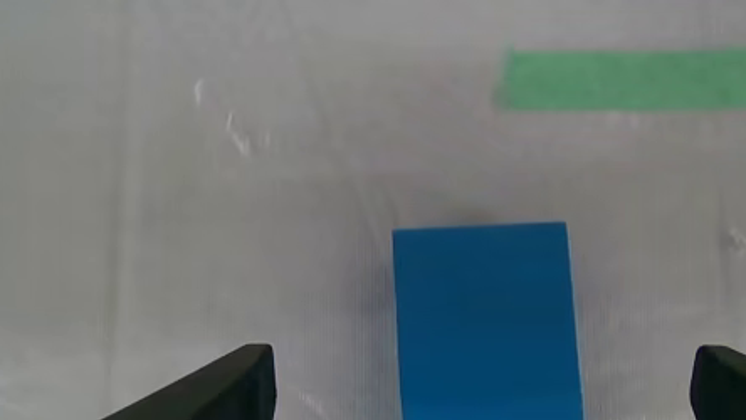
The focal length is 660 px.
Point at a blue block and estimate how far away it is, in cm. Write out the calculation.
Location: (491, 385)
Endpoints: (404, 414), (580, 404)
Apparent size = √((580 − 404)² + (414 − 404)²) = 176 px
Physical size ≈ 3.8 cm
Depth = focal length × physical size / apparent size = 660 × 3.8 / 176 = 14.2 cm
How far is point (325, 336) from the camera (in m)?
0.181
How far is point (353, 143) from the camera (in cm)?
18.9
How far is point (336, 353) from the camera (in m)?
0.180
